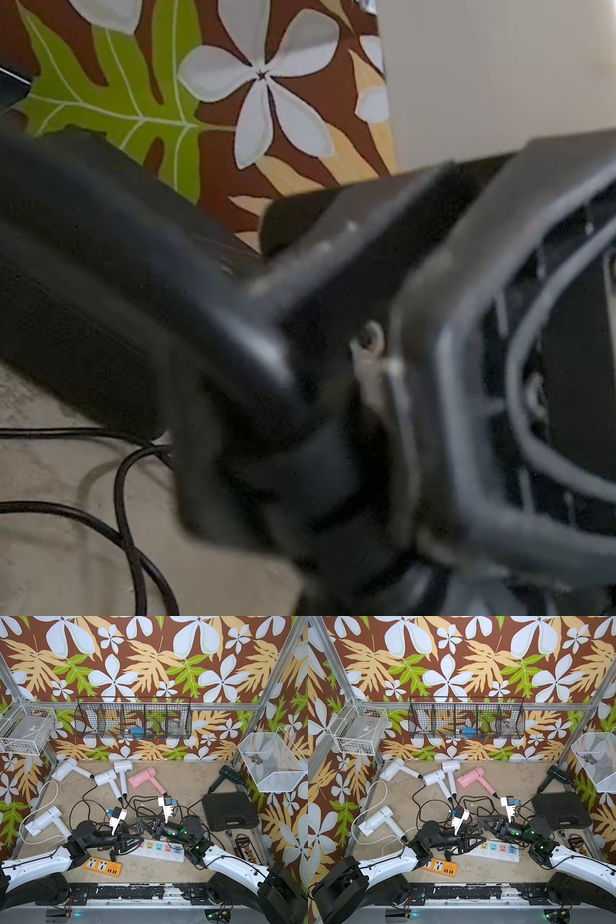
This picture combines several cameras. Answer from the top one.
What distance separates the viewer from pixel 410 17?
13.3 centimetres

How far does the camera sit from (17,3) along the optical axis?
0.732m

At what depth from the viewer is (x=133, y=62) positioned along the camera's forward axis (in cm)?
71.1

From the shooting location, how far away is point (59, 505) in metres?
0.402

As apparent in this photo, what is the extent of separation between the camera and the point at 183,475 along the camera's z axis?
0.067m

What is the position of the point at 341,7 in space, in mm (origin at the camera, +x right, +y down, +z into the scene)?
(37, -229, 637)

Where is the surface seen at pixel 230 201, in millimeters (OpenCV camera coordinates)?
(-62, -87, 713)

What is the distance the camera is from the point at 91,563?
1.268 feet

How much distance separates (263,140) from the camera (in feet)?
2.257

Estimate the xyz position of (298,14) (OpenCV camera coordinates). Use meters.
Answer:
(0.002, -0.226, 0.651)

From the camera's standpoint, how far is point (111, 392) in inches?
18.21

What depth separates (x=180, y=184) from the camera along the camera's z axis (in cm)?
72.5
